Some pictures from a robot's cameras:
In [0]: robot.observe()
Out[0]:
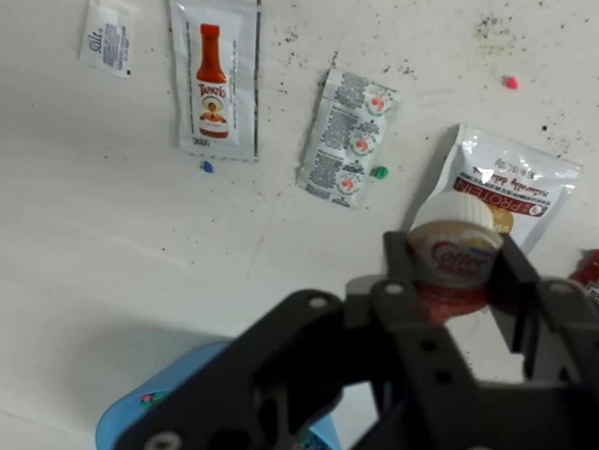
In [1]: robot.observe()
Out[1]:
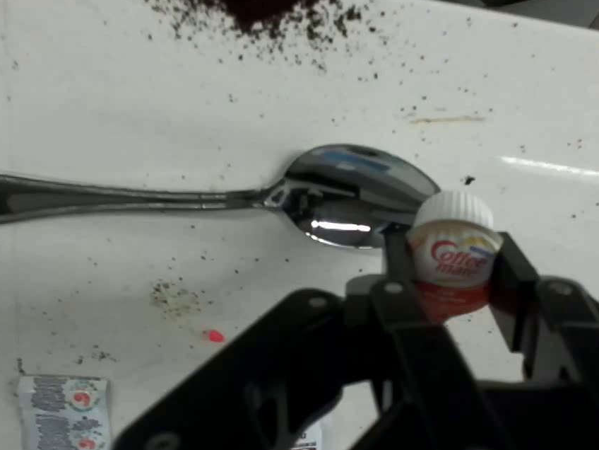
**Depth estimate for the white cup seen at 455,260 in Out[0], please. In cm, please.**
About 15 cm from the camera.

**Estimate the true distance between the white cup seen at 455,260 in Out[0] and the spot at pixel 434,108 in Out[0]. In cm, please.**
Around 13 cm.

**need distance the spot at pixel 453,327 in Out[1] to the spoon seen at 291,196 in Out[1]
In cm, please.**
I'd say 10 cm.

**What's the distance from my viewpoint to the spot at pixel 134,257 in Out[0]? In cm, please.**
That's 36 cm.

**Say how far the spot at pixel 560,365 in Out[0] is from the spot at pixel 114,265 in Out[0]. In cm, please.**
Around 32 cm, point to point.

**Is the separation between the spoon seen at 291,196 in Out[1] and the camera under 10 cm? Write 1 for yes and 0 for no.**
0

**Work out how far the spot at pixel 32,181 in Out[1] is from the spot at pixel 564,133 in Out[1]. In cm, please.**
Somewhere around 21 cm.

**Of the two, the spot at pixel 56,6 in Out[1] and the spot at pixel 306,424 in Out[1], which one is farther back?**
The farther one is the spot at pixel 56,6 in Out[1].

